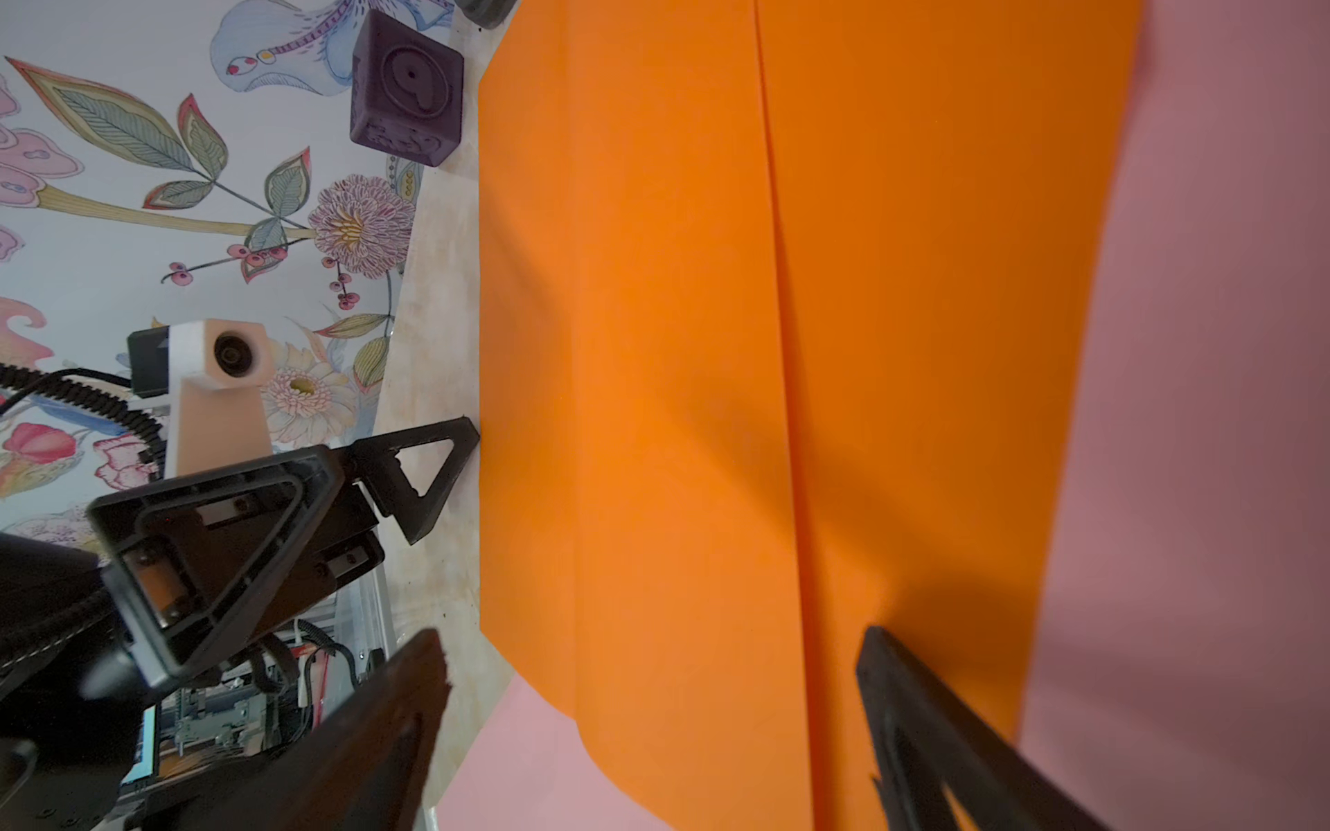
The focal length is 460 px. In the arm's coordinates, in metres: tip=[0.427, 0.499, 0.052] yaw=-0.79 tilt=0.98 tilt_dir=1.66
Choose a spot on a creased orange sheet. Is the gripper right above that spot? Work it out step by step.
Creased orange sheet: at (792, 220)
Where the gripper would land: (748, 625)
Error right in the image ≈ 0.017 m
Error up in the image ≈ 0.091 m
Image right, in the arm's axes = (cos(yaw), sin(yaw)) = (cos(-0.79), sin(-0.79)) = (0.704, -0.710)
Image up, in the arm's axes = (-sin(yaw), cos(yaw)) = (0.710, 0.704)
Move = error right · image right + error up · image up = 0.017 · (0.704, -0.710) + 0.091 · (0.710, 0.704) = (0.077, 0.052) m
Target = tip + move = (0.427, 0.499) + (0.077, 0.052) = (0.504, 0.551) m
Distance to move = √(0.077² + 0.052²) = 0.093 m
Lined up (within 0.02 m)? 0.093 ≥ 0.02, so no
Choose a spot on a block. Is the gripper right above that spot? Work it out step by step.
Block: at (404, 67)
Where the gripper would land: (748, 625)
Error right in the image ≈ -0.220 m
Error up in the image ≈ 0.252 m
Image right, in the arm's axes = (cos(yaw), sin(yaw)) = (cos(-0.79), sin(-0.79)) = (0.704, -0.710)
Image up, in the arm's axes = (-sin(yaw), cos(yaw)) = (0.710, 0.704)
Move = error right · image right + error up · image up = -0.220 · (0.704, -0.710) + 0.252 · (0.710, 0.704) = (0.024, 0.334) m
Target = tip + move = (0.427, 0.499) + (0.024, 0.334) = (0.451, 0.833) m
Distance to move = √(0.024² + 0.334²) = 0.335 m
Lined up (within 0.02 m)? 0.335 ≥ 0.02, so no
